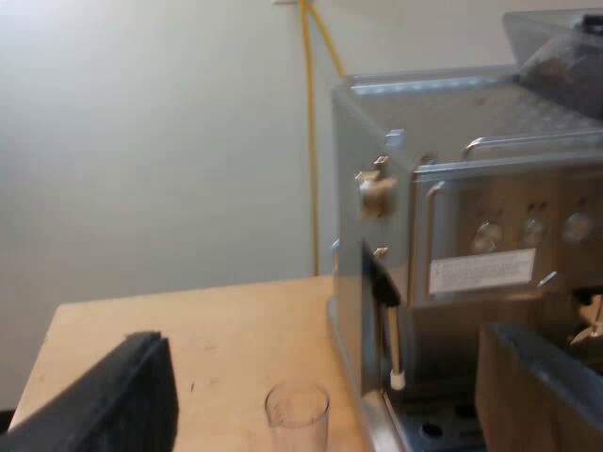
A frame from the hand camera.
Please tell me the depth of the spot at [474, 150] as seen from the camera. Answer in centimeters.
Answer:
34.3 centimeters
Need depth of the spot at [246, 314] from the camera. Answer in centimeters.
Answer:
77.0 centimeters
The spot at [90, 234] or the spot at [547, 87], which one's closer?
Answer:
the spot at [547, 87]
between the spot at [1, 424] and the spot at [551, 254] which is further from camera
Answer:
the spot at [1, 424]
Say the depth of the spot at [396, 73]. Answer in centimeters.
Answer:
55.5 centimeters
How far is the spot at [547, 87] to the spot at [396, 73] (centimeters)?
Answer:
14.5 centimeters
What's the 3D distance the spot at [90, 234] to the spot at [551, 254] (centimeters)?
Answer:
113.7 centimeters
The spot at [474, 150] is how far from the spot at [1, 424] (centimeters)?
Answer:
158.3 centimeters
